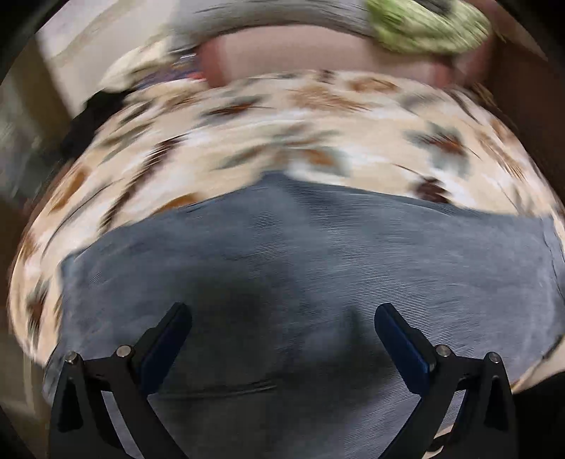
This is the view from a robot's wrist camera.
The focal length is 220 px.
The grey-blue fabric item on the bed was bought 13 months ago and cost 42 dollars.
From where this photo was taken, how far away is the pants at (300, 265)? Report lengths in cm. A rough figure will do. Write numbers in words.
Sixteen centimetres
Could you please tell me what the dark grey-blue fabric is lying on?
The leaf-print bedspread
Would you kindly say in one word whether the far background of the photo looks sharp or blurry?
Blurry
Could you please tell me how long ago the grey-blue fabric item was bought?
13 months ago
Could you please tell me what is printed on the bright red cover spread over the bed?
The cover isn't bright red; it is cream with a print of brown and grey leaves.
